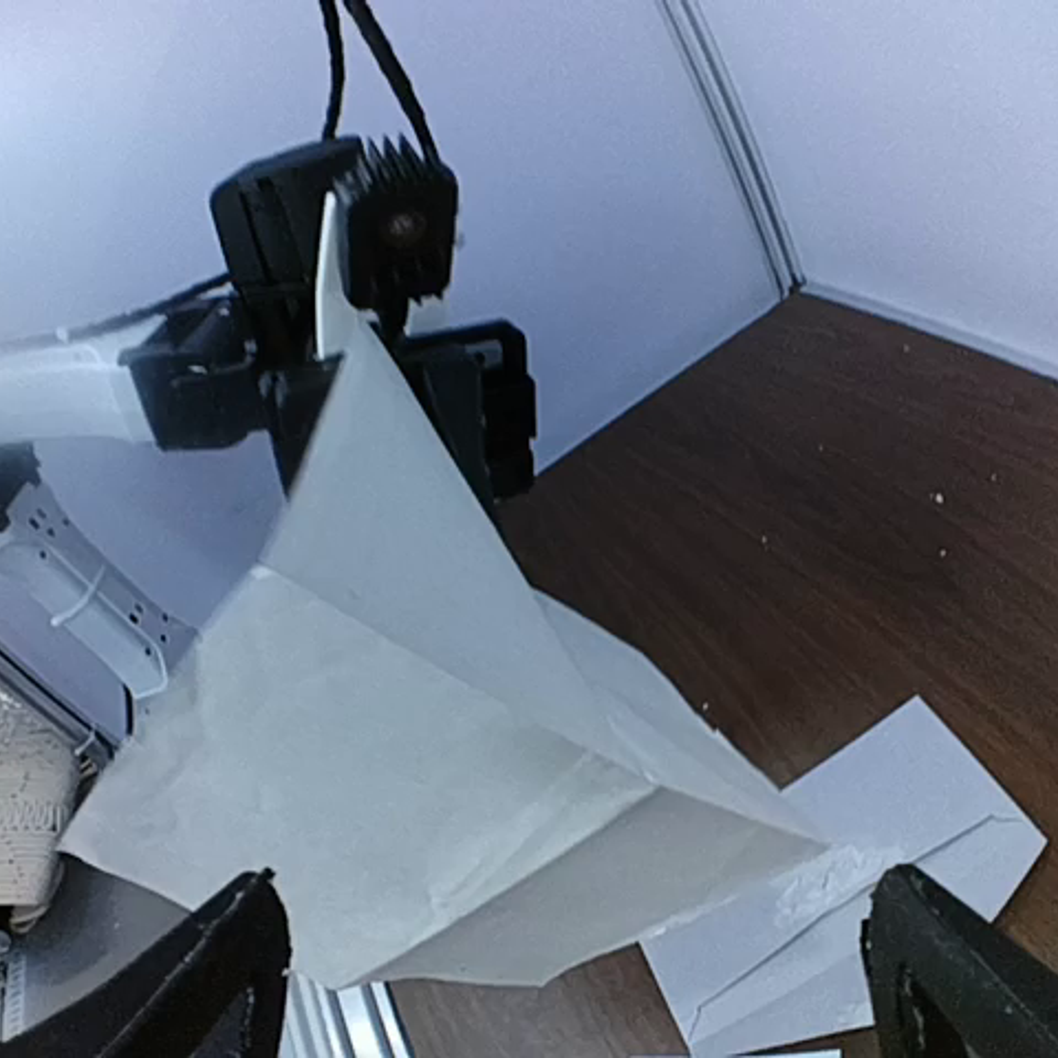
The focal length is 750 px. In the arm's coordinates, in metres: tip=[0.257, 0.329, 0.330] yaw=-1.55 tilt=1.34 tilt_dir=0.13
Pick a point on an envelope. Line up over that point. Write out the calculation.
Envelope: pixel (759, 975)
Spot straight below the gripper: below the image
Gap right in the image ≈ -0.036 m
Gap up in the image ≈ 0.081 m
Image right, in the arm's axes = (cos(yaw), sin(yaw)) = (cos(-1.55), sin(-1.55)) = (0.021, -1.000)
Image up, in the arm's axes = (-sin(yaw), cos(yaw)) = (1.000, 0.021)
Move = gap right × image right + gap up × image up = -0.036 × (0.021, -1.000) + 0.081 × (1.000, 0.021) = (0.080, 0.038) m
Target = tip + move = (0.257, 0.329) + (0.080, 0.038) = (0.337, 0.367) m
Distance to move = √(0.080² + 0.038²) = 0.089 m
Lined up before the move (within 0.02 m)? 0.089 ≥ 0.02, so no
